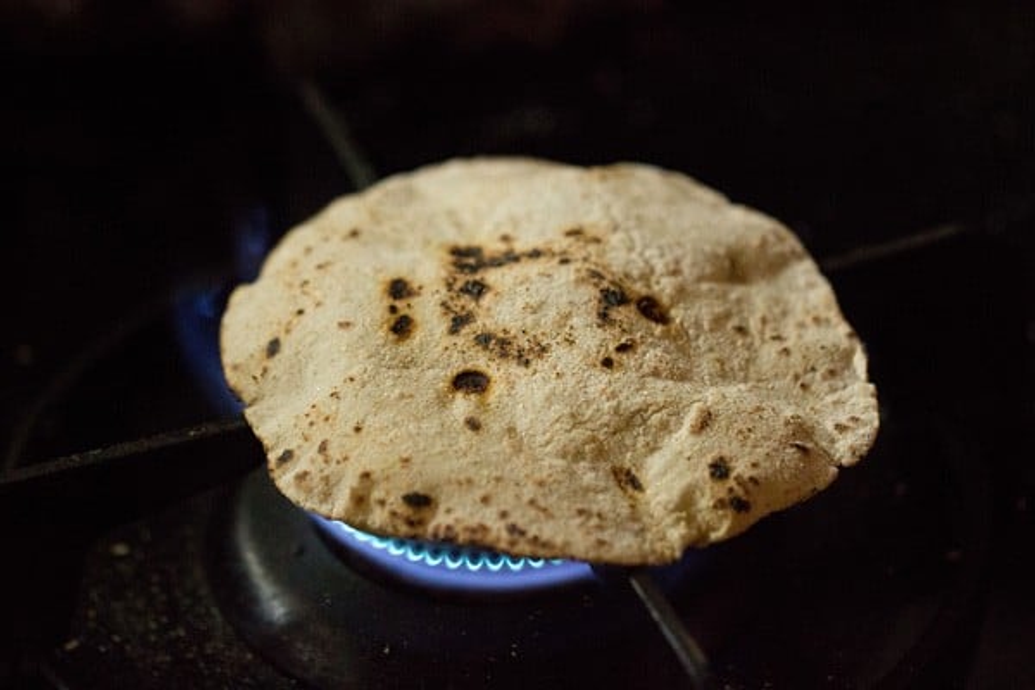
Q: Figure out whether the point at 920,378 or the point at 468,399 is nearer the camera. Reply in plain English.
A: In this photo, of the point at 468,399 and the point at 920,378, the one closer to the camera is the point at 468,399.
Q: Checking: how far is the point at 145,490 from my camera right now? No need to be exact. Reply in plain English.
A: Measured from the camera, the point at 145,490 is 42 cm away.
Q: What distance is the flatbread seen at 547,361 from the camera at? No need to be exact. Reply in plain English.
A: The distance from the camera to the flatbread seen at 547,361 is 41 cm.
